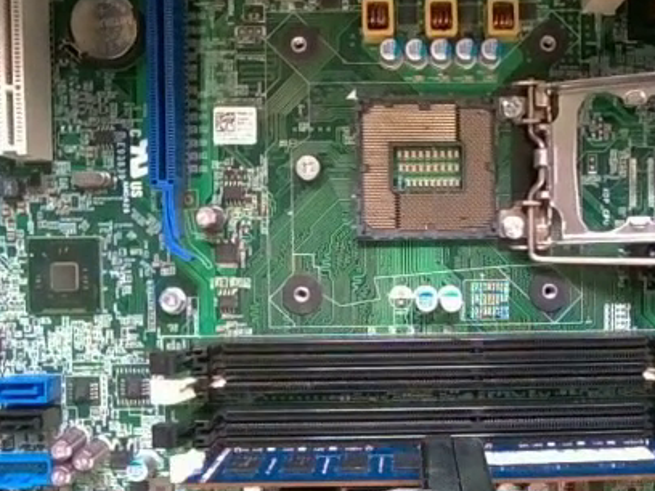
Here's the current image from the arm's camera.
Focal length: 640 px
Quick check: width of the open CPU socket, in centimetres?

For the open CPU socket, the width is 3.9 cm.

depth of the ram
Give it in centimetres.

The camera sees the ram at a depth of 17.8 cm.

